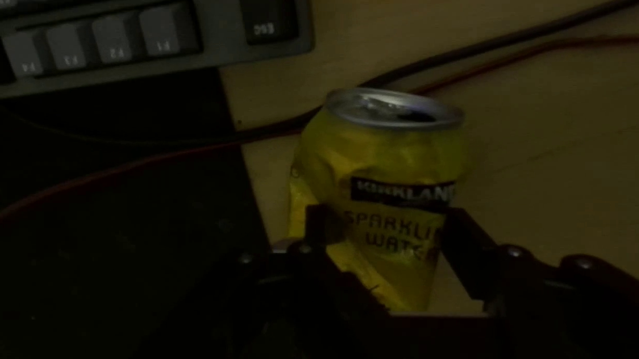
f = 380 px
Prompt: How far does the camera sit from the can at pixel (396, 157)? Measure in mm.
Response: 138 millimeters

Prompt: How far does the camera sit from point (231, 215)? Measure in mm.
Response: 209 millimeters

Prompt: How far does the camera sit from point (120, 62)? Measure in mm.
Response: 141 millimeters

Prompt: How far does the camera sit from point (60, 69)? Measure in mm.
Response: 146 millimeters

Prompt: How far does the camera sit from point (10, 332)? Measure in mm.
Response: 270 millimeters

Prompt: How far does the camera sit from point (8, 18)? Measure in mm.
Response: 145 millimeters

